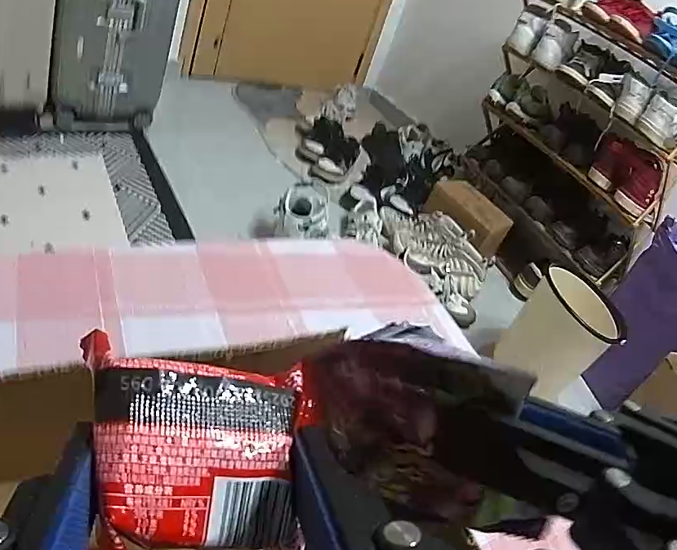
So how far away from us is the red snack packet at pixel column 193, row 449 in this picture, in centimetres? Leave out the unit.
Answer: 10
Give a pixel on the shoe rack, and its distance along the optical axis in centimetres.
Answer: column 598, row 98, 125 cm
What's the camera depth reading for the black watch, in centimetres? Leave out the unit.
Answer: can't see any black watch
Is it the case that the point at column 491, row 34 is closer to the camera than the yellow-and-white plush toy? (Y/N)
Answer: not found
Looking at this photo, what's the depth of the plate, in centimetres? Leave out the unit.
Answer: no plate in this image
